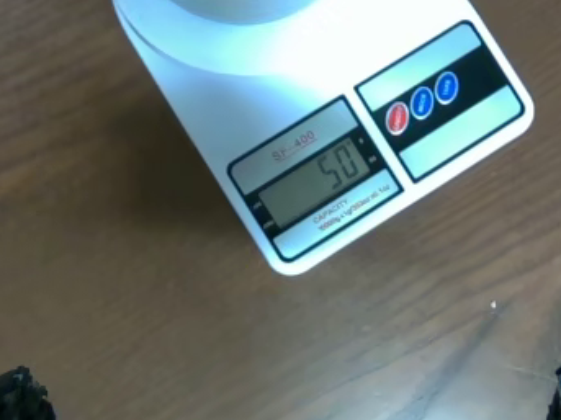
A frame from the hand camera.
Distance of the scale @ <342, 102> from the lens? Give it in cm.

approx. 25.6 cm

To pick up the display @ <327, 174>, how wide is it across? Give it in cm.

approx. 2.0 cm

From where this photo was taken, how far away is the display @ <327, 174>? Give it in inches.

approx. 10.0 in

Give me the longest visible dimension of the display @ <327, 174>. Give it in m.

approx. 0.052 m

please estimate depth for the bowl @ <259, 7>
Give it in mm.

approx. 220 mm

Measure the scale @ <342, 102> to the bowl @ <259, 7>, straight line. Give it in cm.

approx. 6.1 cm

